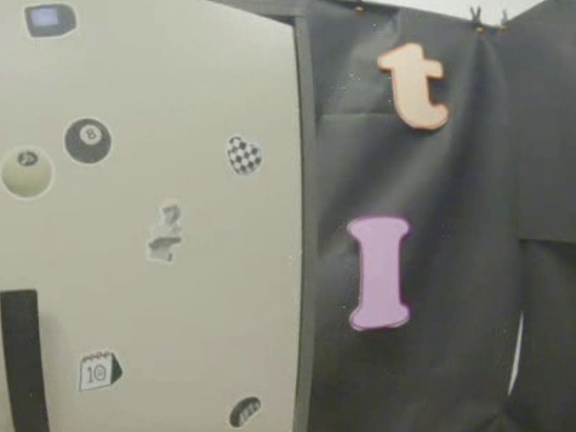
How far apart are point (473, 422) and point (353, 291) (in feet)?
2.014

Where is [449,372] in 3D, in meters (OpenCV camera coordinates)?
(0.472, 0.476, 1.197)

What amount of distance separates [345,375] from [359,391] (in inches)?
2.75

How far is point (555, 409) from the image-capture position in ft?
3.404

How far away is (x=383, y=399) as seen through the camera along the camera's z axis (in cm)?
116.9

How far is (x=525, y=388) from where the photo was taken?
3.831ft

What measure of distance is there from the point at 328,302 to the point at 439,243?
36.3 centimetres

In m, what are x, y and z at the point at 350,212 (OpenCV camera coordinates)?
(0.160, -0.013, 1.185)

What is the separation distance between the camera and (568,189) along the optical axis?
1064 millimetres

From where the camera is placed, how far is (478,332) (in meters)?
1.217

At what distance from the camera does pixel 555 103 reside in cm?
107.7

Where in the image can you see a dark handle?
(23,365)

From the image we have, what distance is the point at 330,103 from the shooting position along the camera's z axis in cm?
119.5

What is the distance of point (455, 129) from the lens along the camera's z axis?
124.3cm

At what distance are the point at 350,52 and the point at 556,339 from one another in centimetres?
104.0
